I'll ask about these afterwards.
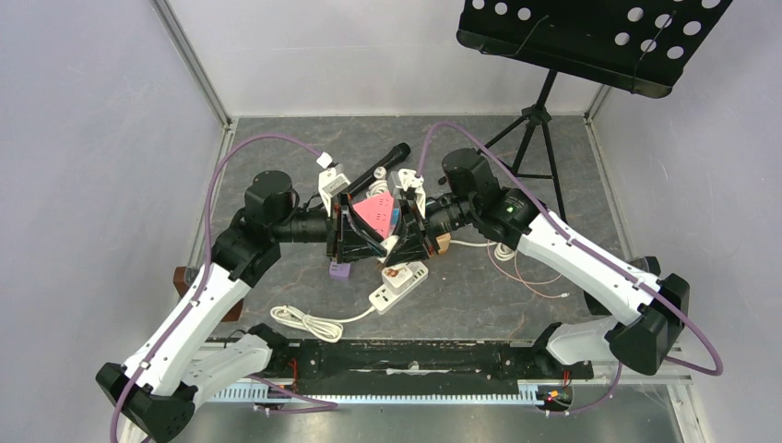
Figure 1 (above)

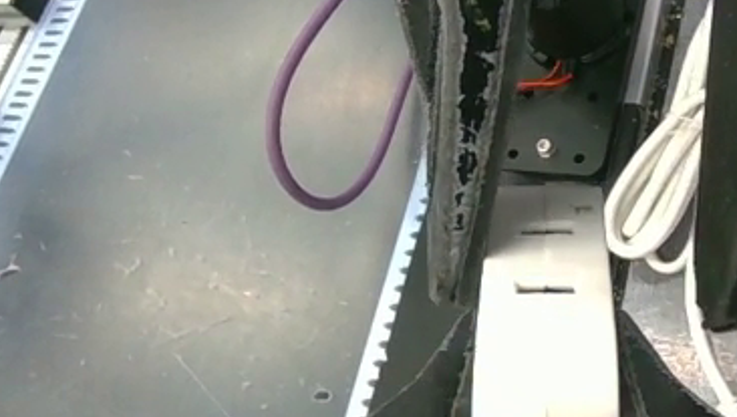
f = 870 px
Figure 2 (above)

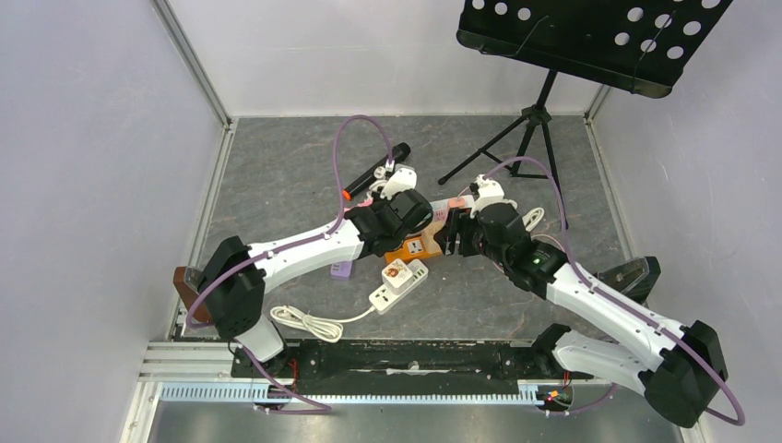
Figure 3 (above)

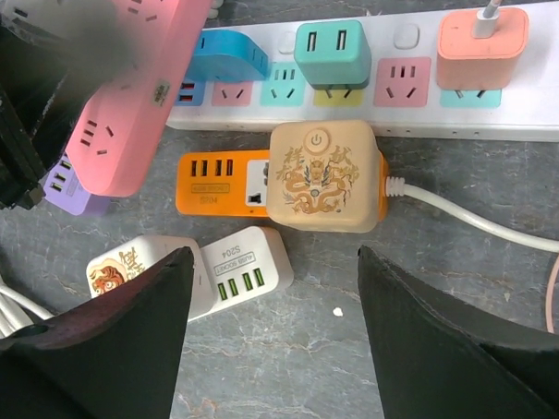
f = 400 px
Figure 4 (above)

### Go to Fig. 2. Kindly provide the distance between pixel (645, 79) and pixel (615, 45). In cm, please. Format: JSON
{"value_cm": 2.7}

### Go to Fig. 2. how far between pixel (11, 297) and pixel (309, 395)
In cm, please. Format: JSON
{"value_cm": 25.3}

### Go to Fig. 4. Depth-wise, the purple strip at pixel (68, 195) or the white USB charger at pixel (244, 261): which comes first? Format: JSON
{"value": "white USB charger"}

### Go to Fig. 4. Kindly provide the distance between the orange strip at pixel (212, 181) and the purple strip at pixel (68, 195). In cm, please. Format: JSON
{"value_cm": 14.7}

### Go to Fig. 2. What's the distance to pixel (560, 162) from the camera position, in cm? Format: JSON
{"value_cm": 47.8}

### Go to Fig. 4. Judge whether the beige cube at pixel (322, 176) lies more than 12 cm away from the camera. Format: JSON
{"value": true}

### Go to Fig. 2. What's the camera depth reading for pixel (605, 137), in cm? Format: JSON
{"value_cm": 47.2}

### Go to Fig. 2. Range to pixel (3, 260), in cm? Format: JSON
{"value_cm": 66.5}

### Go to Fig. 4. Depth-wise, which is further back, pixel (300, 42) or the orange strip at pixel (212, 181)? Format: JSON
{"value": "orange strip at pixel (212, 181)"}

